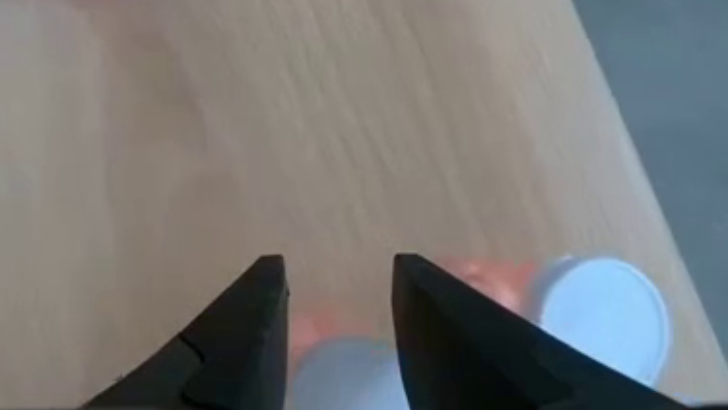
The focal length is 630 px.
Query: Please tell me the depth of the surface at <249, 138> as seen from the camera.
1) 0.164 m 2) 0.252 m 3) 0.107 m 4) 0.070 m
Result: 1)
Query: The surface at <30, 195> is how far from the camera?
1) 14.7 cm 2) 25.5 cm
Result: 1)
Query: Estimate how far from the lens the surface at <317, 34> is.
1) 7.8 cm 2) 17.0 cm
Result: 2)
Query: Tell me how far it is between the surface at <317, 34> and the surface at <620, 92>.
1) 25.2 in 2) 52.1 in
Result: 2)
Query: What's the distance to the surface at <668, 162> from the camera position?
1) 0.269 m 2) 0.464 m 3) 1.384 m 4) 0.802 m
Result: 3)
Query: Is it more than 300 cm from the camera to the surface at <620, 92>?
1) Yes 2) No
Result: 2)
